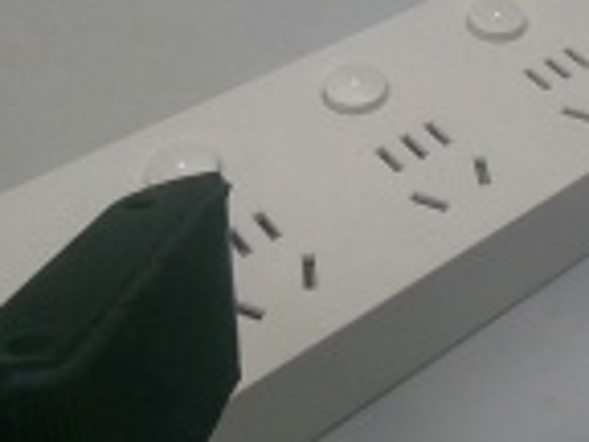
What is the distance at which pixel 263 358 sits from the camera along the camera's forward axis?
0.508ft

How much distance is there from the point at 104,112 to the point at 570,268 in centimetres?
12.7

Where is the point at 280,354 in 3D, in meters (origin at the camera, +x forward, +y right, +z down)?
(0.155, -0.002, 0.022)

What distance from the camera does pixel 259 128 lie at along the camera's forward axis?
190 millimetres

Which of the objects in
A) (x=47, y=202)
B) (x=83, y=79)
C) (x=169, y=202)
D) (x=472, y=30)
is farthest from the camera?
(x=83, y=79)

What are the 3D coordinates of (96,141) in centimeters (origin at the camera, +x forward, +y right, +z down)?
(23.6, -4.9, -2.1)

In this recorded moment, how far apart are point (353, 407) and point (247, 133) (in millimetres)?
60

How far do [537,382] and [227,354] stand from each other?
0.105 metres

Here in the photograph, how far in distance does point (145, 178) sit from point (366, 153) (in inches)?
1.73

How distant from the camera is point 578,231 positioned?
0.187m

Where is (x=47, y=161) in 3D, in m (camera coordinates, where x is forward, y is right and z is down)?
(0.233, -0.059, -0.015)

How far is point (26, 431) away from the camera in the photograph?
6.8 centimetres

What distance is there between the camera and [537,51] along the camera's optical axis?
19.7 cm

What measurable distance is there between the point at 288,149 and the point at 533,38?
0.065 m

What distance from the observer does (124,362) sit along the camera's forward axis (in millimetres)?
75

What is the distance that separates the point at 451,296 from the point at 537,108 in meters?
0.046

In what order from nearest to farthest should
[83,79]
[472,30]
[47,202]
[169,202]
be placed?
[169,202] → [47,202] → [472,30] → [83,79]

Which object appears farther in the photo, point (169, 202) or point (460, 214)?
point (460, 214)

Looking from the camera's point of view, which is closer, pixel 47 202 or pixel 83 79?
pixel 47 202

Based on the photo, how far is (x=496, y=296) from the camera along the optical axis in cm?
18.4

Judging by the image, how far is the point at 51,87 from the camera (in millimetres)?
251

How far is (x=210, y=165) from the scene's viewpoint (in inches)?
7.23

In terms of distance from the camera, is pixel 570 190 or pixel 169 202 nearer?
pixel 169 202
